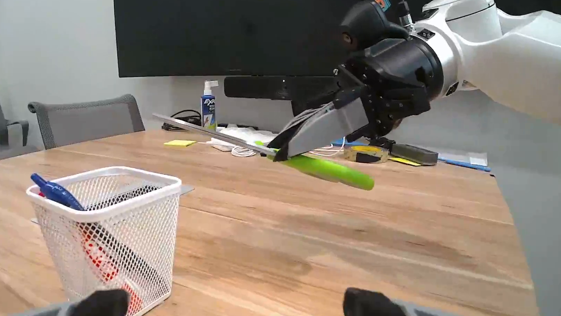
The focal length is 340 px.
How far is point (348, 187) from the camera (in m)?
0.631
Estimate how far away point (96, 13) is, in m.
1.554
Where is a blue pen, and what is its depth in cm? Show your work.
Position in the image: (54, 191)
Edges: (33, 181), (83, 206)
Span in pixels = √((83 − 33)² + (206 − 181)²) = 56 px
Real span ≈ 3.8 cm
Depth = focal length × real span / span in pixels = 340 × 3.8 / 56 = 23.1 cm
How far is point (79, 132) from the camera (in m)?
1.127
